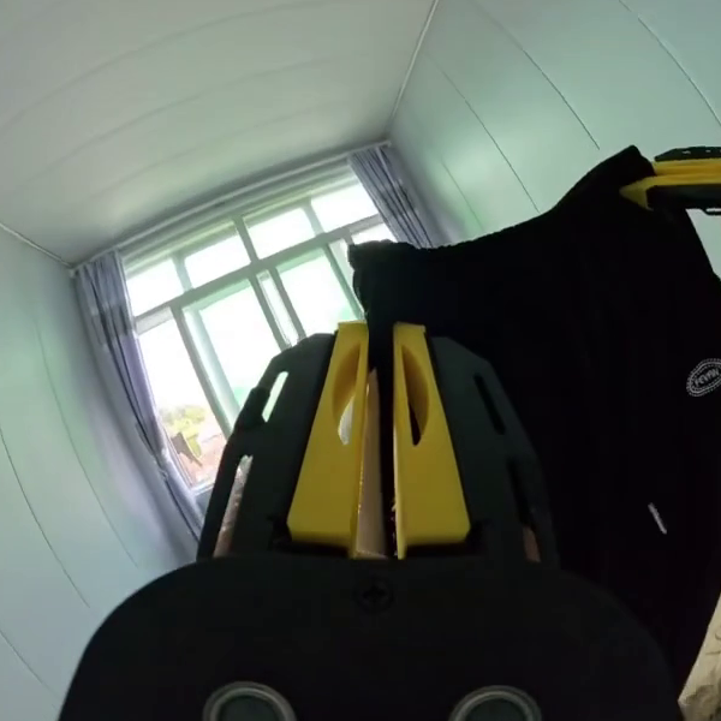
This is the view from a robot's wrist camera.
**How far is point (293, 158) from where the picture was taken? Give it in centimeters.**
288 centimeters.

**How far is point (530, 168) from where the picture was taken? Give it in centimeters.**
174 centimeters.

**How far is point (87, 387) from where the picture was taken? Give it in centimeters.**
242 centimeters.

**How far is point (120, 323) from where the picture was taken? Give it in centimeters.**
262 centimeters.

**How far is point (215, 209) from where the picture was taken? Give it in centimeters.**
288 centimeters.

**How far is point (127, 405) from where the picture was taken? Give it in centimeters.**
263 centimeters.

